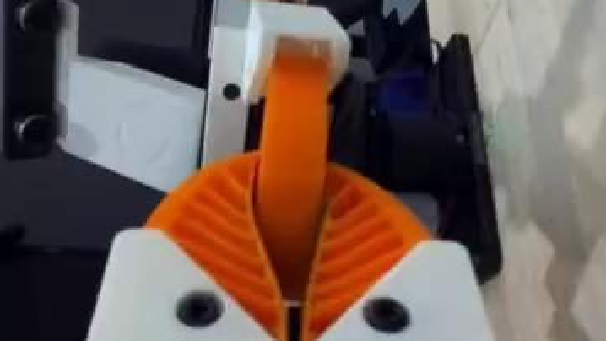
(1) Is pixel 497,289 nearer the camera than pixel 196,73 is? Return a boolean.
Solution: False
(2) Find the depth of pixel 43,316. Roughly is fine. Spell it out.
Solution: One hundred seventy-eight centimetres.
(3) From where this photo was taken, how far away is pixel 179,10? Roughly is fine. Spell it out.
Solution: Two hundred forty-five centimetres.
(4) Does pixel 110,5 sit beyond the 100 centimetres mark from the camera? Return a boolean.
Solution: True
